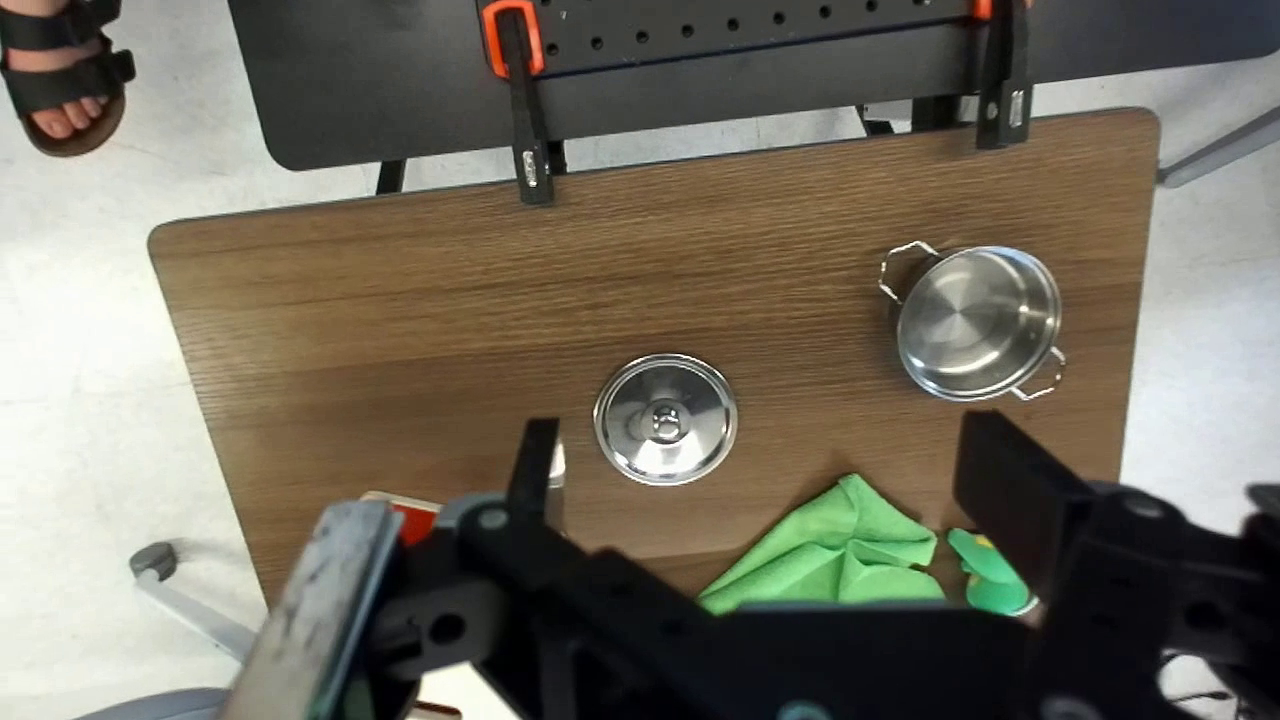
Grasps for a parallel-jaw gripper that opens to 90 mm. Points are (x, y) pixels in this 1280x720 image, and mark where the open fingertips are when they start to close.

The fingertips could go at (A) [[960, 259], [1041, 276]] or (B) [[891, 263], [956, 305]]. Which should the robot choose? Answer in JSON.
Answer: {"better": "B", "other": "too_narrow"}

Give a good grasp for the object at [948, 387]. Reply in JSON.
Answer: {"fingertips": [[969, 299], [1034, 235]]}

